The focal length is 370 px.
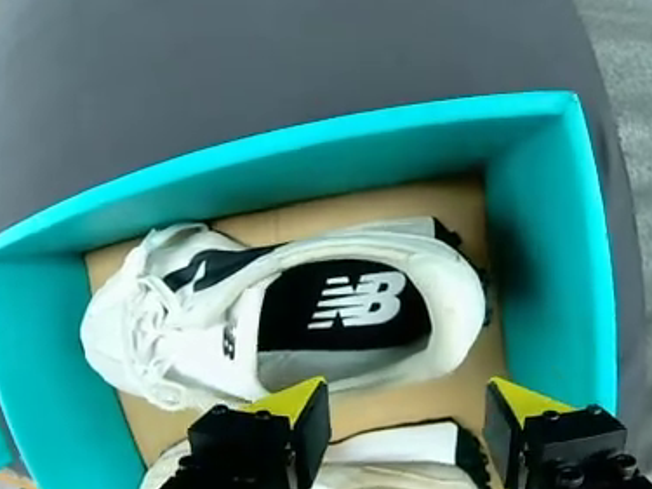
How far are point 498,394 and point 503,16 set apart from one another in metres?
0.278

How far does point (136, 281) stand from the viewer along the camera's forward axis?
0.192 m

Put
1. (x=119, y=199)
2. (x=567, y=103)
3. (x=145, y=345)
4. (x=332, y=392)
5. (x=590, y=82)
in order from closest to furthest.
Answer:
(x=567, y=103) → (x=119, y=199) → (x=332, y=392) → (x=145, y=345) → (x=590, y=82)

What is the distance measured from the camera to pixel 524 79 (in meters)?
0.226

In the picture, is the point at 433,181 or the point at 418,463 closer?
the point at 418,463

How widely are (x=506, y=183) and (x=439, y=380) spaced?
0.145 meters

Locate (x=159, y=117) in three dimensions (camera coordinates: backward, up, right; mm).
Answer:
(-287, 108, -152)

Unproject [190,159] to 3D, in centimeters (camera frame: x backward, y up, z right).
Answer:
(-12.6, 3.0, -5.1)

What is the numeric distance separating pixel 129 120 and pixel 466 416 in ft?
1.240

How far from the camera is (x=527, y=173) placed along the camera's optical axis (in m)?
0.146

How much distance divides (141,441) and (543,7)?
542 millimetres

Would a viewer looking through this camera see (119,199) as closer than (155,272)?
Yes

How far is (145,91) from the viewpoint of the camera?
29.1cm

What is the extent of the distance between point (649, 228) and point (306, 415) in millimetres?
291

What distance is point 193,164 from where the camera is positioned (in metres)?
0.126

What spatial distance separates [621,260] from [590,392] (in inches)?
6.75

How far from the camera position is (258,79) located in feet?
0.878

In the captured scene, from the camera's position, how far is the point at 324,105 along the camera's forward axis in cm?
25.7

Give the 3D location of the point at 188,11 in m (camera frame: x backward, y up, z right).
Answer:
(-0.283, 0.215, -0.145)

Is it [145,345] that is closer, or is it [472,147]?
[472,147]

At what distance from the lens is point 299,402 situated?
0.105 metres

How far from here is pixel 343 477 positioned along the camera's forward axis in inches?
7.57

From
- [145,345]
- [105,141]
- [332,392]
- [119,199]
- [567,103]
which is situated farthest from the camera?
[105,141]
